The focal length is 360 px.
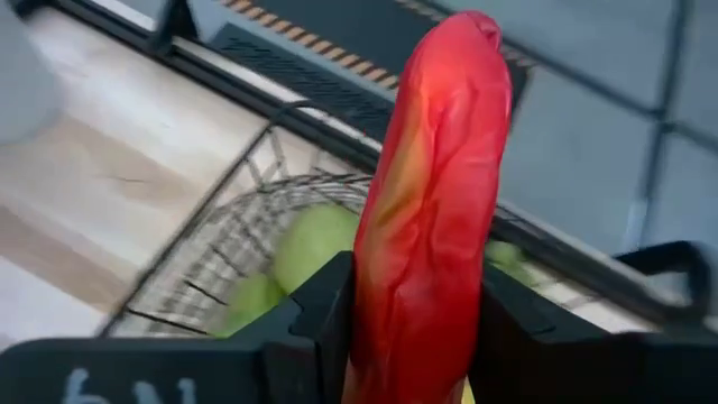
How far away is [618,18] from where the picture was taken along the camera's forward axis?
1.788 metres

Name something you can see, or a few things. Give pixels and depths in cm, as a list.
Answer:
- chili (432,202): 8.0 cm

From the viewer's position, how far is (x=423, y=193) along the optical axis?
0.266 feet

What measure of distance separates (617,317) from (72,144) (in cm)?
55.8

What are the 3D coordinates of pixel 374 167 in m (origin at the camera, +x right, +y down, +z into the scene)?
(0.013, -0.036, 0.364)

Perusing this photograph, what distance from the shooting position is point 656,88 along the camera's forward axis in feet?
5.365

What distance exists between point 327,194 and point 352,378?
0.272 metres

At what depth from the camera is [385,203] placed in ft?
0.278

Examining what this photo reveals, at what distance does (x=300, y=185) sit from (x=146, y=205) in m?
0.143

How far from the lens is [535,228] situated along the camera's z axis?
1.199ft

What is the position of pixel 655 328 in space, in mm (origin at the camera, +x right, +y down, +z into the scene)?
(289, 122, 354)

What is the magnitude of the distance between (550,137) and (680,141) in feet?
1.975

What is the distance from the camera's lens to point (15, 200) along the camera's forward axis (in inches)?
12.63

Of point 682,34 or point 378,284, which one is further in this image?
point 682,34

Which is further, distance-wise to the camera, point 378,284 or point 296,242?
point 296,242

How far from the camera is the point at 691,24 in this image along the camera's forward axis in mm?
1837

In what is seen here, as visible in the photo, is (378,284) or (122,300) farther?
(122,300)

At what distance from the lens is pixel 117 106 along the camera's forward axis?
14.53 inches
